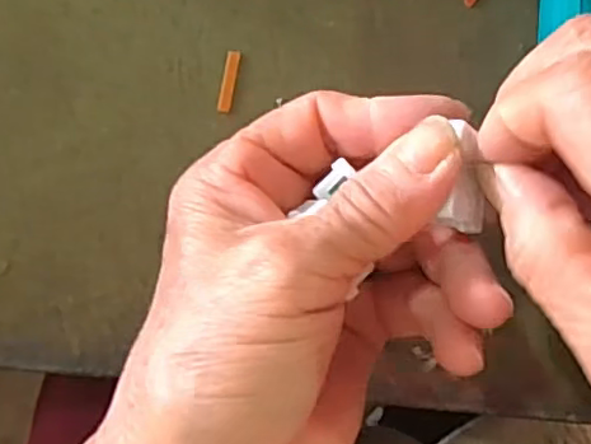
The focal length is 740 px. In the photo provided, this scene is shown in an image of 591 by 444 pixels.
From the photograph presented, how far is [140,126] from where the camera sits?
10.28 inches

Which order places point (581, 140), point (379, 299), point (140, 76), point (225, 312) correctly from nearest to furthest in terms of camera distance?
point (581, 140) < point (225, 312) < point (379, 299) < point (140, 76)

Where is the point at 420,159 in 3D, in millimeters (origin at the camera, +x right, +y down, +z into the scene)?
(32, -16, 184)

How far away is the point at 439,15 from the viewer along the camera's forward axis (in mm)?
265

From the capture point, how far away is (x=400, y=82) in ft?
0.859

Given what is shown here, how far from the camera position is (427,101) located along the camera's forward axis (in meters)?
0.199

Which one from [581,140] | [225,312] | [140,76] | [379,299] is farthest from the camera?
[140,76]

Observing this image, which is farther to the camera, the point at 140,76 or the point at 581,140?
the point at 140,76

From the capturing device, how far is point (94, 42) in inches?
10.28

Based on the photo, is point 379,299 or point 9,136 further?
point 9,136

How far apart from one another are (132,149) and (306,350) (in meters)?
0.120

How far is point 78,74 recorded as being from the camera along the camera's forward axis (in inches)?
10.28

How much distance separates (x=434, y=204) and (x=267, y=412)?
64 mm

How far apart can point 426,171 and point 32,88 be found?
152mm

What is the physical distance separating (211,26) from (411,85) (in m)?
0.075

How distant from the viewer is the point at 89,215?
0.854 feet

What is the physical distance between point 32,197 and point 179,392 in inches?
4.67

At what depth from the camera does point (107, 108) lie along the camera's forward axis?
26.1 cm

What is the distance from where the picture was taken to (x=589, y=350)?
0.167 metres

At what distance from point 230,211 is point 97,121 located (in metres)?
0.091

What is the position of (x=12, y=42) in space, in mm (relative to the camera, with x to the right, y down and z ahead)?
(-99, -63, 262)

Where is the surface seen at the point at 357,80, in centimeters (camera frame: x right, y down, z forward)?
(2.2, -5.1, 26.1)

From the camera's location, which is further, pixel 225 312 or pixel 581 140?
pixel 225 312
